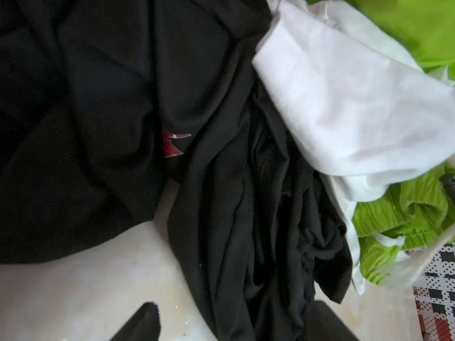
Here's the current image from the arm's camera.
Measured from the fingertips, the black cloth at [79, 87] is 10.8 centimetres away.
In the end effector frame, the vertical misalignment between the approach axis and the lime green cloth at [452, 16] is 10.6 centimetres up.
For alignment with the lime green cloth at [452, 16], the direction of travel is right.
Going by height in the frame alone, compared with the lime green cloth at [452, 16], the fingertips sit lower.
